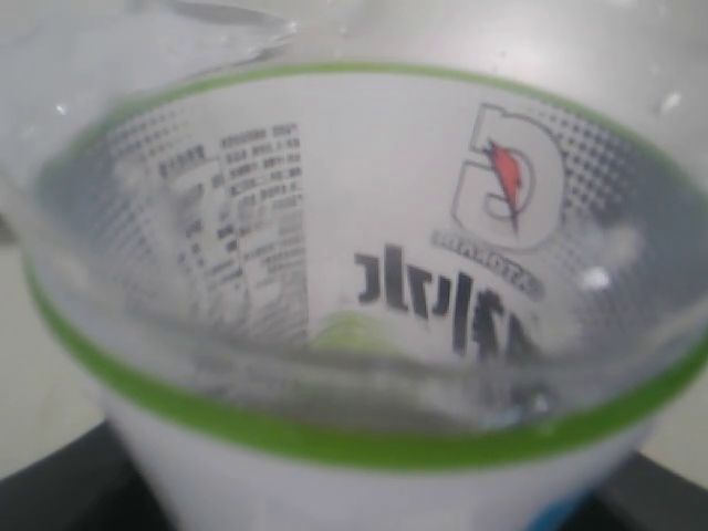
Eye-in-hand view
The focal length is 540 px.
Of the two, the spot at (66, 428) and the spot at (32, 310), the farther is the spot at (32, 310).
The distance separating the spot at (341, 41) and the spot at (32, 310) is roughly 26 cm.
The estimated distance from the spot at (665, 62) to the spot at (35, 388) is 40 cm.
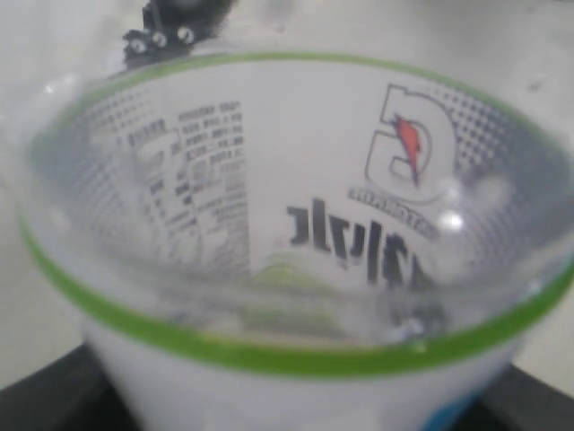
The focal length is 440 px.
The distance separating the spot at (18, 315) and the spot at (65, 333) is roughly 3 cm.
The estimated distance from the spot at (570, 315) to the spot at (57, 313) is 25 cm.
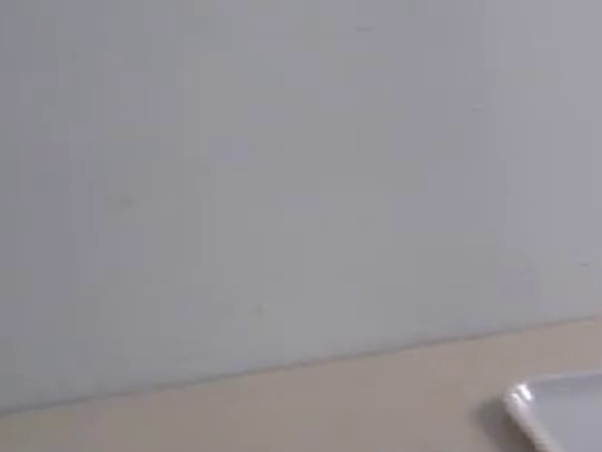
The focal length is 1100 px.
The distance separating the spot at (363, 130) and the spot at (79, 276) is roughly 18 cm.
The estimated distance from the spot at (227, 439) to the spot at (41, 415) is 11 cm.
